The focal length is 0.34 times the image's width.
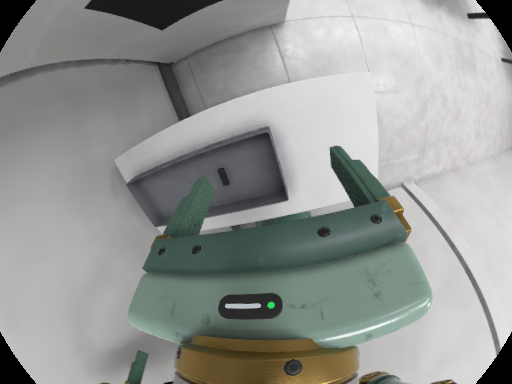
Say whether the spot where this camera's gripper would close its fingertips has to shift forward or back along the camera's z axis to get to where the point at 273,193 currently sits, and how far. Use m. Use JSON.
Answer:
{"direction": "forward", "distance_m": 0.319}

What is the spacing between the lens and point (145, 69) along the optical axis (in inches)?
28.57

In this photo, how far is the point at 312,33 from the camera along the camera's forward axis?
76.5 centimetres

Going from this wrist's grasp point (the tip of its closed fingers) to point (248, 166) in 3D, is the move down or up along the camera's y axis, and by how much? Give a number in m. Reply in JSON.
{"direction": "up", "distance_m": 0.045}

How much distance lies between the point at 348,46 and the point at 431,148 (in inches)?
48.70

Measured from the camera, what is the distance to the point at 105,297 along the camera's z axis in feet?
1.159

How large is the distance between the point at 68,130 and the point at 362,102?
88.5 centimetres

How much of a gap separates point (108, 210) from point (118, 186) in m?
0.111

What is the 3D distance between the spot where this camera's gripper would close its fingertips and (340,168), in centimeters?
6.2

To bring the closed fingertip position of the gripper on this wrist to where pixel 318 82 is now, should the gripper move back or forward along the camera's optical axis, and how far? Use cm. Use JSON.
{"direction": "forward", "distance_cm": 16.2}

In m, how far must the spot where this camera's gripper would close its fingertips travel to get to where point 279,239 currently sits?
0.097

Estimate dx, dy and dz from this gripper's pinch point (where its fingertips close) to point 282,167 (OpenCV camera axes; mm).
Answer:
(56, -42, 282)

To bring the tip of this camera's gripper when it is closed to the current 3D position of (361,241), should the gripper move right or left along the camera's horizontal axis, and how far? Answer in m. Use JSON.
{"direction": "right", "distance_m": 0.024}

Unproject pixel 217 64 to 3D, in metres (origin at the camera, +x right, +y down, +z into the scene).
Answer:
(-0.255, -0.844, 0.931)

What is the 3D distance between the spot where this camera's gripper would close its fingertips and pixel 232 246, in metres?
0.098

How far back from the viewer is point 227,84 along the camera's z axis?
39.73 inches

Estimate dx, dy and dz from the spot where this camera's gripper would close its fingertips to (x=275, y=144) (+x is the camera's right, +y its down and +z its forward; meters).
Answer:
(0.035, -0.093, 0.251)

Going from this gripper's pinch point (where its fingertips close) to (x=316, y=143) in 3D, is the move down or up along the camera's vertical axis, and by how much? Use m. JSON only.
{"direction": "up", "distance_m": 0.097}

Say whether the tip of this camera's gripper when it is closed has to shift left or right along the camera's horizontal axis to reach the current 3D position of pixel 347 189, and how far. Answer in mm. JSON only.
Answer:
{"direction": "right", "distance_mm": 52}

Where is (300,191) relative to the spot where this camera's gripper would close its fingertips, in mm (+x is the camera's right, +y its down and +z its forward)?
(110, 17, 316)
